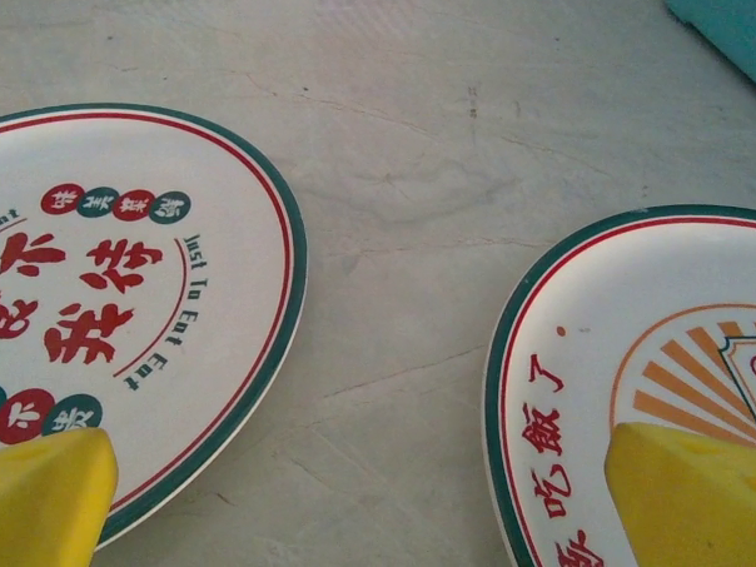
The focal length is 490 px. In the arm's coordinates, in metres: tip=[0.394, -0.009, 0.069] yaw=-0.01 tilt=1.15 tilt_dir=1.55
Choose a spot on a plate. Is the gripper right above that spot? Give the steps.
Plate: at (134, 240)
Where the gripper would land: (352, 519)
Offset right in the picture ≈ -0.082 m
Offset up in the picture ≈ 0.095 m
Picture right, in the arm's axes = (cos(yaw), sin(yaw)) = (cos(-0.01), sin(-0.01)) = (1.000, -0.010)
Picture up, in the arm's axes = (-sin(yaw), cos(yaw)) = (0.010, 1.000)
Move = offset right × picture right + offset up × picture up = -0.082 × (1.000, -0.010) + 0.095 × (0.010, 1.000) = (-0.081, 0.096) m
New position = tip + move = (0.394, -0.009) + (-0.081, 0.096) = (0.313, 0.087) m
Length of the move = √((-0.081)² + 0.096²) = 0.126 m
Lined up (within 0.02 m)? 0.126 ≥ 0.02, so no
